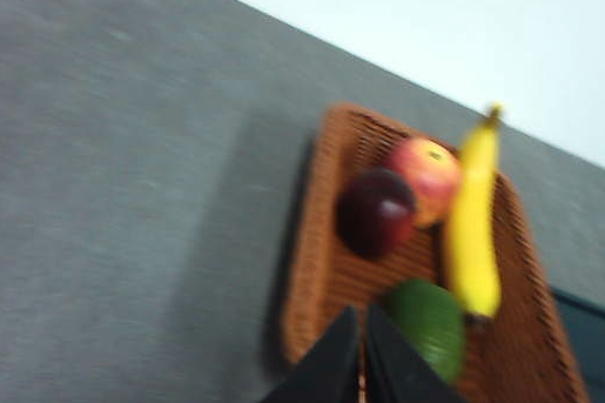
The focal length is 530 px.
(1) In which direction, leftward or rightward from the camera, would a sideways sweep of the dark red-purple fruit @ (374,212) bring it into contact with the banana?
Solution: rightward
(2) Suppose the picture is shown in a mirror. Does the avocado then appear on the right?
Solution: no
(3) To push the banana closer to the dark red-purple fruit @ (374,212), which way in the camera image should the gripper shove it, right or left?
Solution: left
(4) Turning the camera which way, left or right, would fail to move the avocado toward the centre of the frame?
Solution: left
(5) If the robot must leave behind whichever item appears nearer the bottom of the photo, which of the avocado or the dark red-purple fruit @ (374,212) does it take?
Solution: the dark red-purple fruit
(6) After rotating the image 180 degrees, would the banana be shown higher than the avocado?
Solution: no
